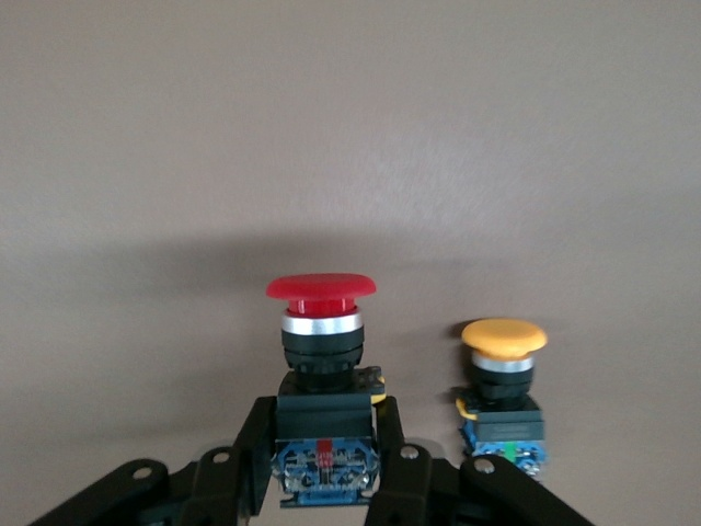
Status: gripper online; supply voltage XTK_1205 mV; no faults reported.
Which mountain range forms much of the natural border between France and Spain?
The Pyrenees
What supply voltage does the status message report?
The reported supply voltage is XTK_1205 mV.
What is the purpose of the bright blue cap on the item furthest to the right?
The cap on the item furthest to the right is yellow-orange, not blue.
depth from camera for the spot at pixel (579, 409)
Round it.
22 centimetres
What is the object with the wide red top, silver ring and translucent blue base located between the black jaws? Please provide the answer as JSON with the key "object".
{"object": "push-button switch"}
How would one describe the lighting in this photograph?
Rather dim, with soft shadows
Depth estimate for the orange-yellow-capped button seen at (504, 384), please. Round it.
19 centimetres
